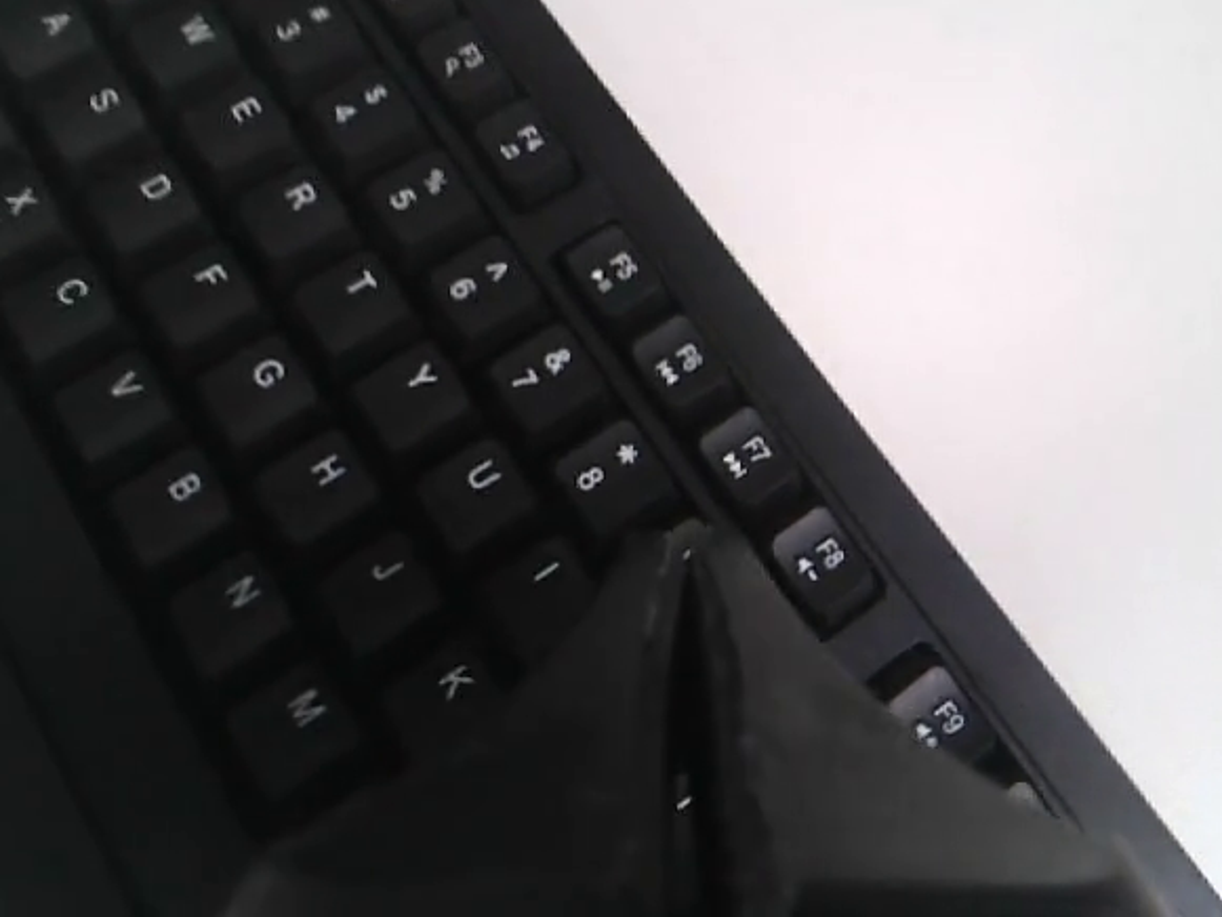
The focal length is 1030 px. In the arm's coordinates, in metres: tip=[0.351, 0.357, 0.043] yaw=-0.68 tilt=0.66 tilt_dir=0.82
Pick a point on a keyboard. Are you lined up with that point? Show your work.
Keyboard: at (253, 289)
Spot straight below the gripper: (663, 670)
Gap right in the image ≈ -0.067 m
Gap up in the image ≈ 0.058 m
Image right, in the arm's axes = (cos(yaw), sin(yaw)) = (cos(-0.68), sin(-0.68)) = (0.778, -0.629)
Image up, in the arm's axes = (-sin(yaw), cos(yaw)) = (0.629, 0.778)
Move = gap right · image right + gap up · image up = -0.067 · (0.778, -0.629) + 0.058 · (0.629, 0.778) = (-0.016, 0.087) m
Target = tip + move = (0.351, 0.357) + (-0.016, 0.087) = (0.335, 0.444) m
Distance to move = √((-0.016)² + 0.087²) = 0.088 m
Lined up (within 0.02 m)? 0.088 ≥ 0.02, so no
